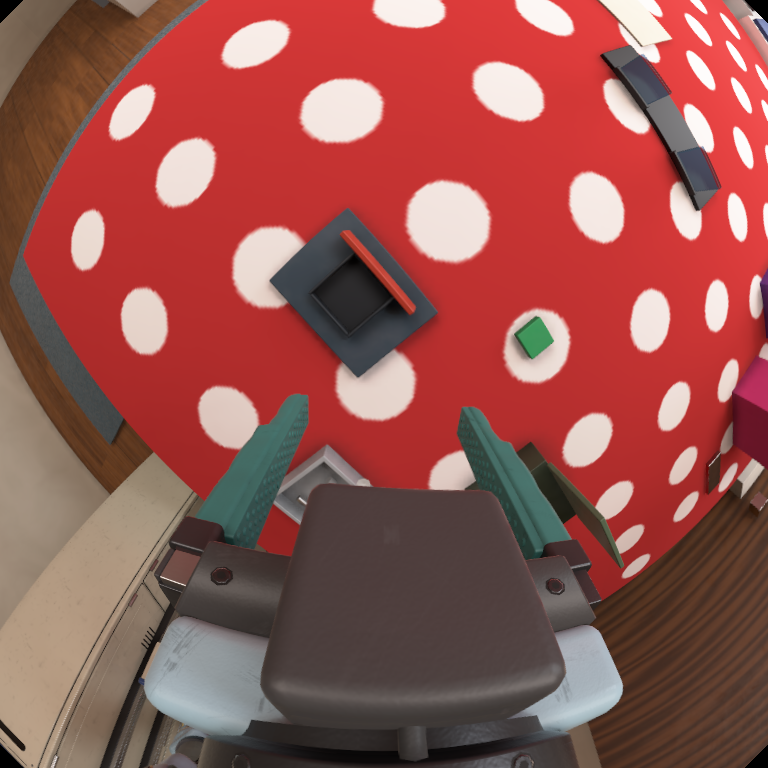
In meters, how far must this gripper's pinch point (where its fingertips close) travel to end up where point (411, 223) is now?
0.303

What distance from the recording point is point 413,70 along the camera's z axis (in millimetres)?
287

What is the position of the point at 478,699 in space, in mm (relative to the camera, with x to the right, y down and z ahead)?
(9, 29, 18)

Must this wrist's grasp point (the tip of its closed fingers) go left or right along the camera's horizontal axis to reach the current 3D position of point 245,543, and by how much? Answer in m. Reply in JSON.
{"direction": "left", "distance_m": 0.040}

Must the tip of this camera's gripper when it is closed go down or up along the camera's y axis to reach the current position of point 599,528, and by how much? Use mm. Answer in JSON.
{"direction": "down", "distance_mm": 168}

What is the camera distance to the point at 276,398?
45.3 cm

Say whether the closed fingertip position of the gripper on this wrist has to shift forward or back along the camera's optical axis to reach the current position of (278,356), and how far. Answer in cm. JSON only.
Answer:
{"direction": "forward", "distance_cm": 26.3}

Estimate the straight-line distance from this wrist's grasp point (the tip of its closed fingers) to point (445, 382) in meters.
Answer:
0.292

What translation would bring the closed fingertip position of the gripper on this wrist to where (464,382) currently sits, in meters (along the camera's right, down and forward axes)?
(0.115, -0.019, 0.278)

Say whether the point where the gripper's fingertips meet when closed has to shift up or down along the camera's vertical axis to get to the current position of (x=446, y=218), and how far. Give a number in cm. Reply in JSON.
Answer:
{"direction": "up", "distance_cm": 23.1}

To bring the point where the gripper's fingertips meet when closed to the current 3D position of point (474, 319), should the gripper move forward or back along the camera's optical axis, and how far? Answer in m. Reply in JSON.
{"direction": "forward", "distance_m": 0.247}

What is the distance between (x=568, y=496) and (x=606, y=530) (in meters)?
0.119

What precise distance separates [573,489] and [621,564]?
0.169 m

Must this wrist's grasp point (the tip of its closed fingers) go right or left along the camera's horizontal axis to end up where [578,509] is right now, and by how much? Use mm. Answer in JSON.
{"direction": "right", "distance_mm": 294}

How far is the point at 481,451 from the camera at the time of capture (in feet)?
0.418

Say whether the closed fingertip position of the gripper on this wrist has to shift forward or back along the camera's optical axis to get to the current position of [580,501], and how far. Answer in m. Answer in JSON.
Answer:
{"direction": "forward", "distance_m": 0.162}

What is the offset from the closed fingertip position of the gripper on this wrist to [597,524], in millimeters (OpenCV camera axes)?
(268, 160, 141)

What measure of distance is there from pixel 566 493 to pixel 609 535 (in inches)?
4.57

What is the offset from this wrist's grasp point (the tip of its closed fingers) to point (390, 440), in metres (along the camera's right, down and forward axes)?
(0.010, 0.069, 0.309)

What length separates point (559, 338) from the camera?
0.422 meters
